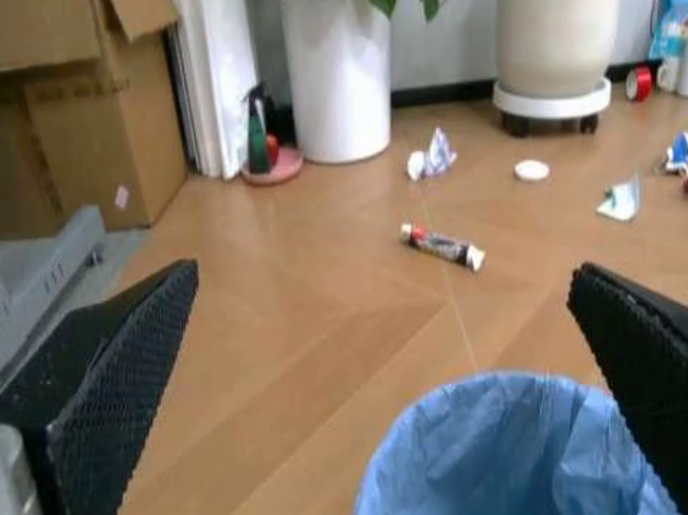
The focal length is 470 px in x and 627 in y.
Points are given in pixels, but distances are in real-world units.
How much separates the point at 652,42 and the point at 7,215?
236.3 cm

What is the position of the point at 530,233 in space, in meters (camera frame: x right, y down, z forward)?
(0.452, -0.043, 1.116)

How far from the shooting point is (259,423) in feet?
2.435

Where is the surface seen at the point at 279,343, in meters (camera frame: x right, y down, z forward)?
(-0.123, 0.124, 0.894)

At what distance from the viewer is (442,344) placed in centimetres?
84.6

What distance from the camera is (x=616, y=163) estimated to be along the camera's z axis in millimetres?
1384

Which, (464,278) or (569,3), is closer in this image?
(464,278)

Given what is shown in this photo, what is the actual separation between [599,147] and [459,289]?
838mm

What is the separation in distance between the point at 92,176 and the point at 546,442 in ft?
4.238

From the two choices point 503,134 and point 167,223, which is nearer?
point 167,223

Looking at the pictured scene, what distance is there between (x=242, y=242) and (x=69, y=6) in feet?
1.949

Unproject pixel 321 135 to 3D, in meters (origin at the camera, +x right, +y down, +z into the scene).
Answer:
(-0.074, -0.308, 1.572)

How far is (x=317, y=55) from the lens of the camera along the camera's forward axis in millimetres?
1480

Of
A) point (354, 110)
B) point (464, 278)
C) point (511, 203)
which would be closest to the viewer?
point (464, 278)

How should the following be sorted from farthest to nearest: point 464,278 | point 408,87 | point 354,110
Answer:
point 408,87 → point 354,110 → point 464,278

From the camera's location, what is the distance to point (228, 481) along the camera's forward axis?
66.6cm

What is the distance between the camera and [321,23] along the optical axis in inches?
56.58

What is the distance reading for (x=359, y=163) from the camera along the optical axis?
1.582m

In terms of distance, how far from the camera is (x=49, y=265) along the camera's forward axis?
3.381 feet

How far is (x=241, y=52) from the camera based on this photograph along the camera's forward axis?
1515mm

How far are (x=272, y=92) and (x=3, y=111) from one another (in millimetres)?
972

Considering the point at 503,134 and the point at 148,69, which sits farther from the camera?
the point at 503,134

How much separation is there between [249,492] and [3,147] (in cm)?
112.2
